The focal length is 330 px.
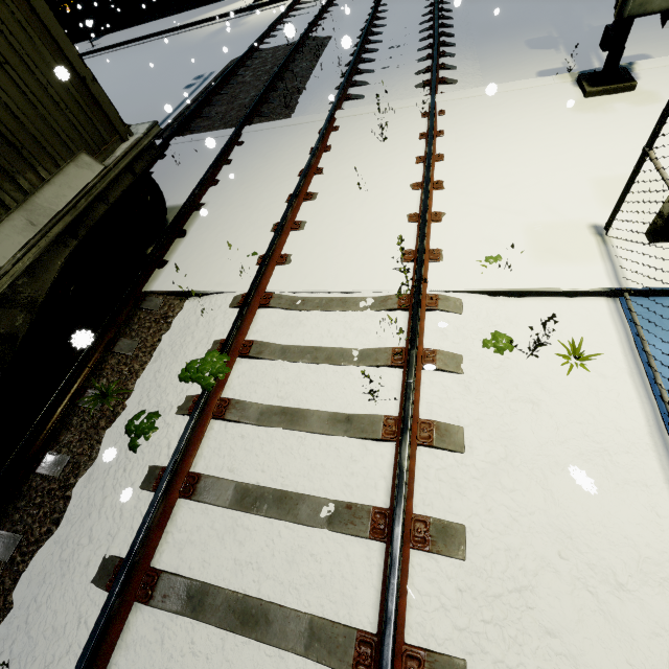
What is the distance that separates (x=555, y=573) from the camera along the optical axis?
92.8 inches

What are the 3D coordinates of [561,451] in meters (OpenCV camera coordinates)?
(1.89, 0.97, 2.79)

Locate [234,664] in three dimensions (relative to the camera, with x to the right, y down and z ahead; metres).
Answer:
(-0.71, 2.34, 2.37)

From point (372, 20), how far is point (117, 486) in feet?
48.5

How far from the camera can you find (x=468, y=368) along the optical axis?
332 centimetres

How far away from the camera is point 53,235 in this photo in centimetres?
382

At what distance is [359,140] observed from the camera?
6.41 meters

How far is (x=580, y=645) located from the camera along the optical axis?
2.13 m

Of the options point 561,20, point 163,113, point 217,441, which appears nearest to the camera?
point 217,441

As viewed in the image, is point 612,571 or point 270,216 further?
point 270,216

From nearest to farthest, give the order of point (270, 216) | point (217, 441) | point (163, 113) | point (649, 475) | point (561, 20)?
point (649, 475) → point (217, 441) → point (270, 216) → point (561, 20) → point (163, 113)

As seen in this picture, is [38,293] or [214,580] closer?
[214,580]

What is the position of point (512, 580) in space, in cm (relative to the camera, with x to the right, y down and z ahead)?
(126, 174, 237)

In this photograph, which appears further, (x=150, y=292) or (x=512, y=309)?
(x=150, y=292)

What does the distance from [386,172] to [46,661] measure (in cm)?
677

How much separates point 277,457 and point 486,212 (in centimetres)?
400

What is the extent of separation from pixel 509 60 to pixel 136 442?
34.4 ft

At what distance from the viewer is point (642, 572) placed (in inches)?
89.5

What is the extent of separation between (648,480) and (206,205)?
6995 mm

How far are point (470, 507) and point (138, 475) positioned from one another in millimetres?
3144

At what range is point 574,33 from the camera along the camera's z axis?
305 inches

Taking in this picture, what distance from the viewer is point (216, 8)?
20.0 m

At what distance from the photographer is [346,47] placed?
5320 mm
